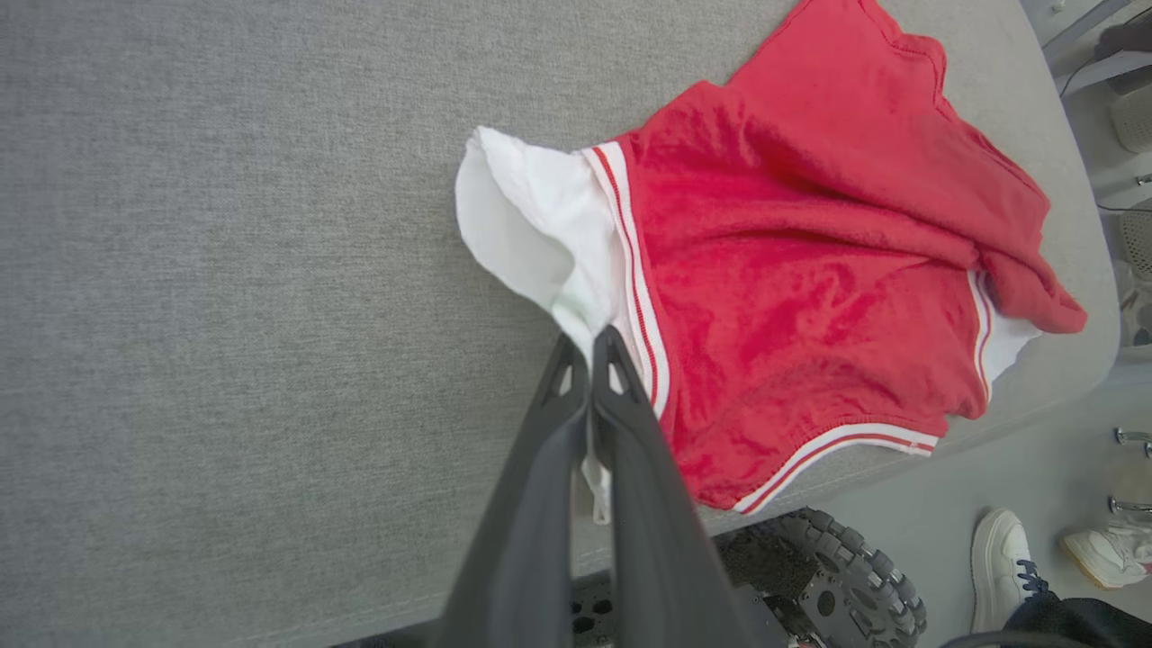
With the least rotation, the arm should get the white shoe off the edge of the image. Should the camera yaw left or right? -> Left.
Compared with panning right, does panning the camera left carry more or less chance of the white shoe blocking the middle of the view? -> Less.
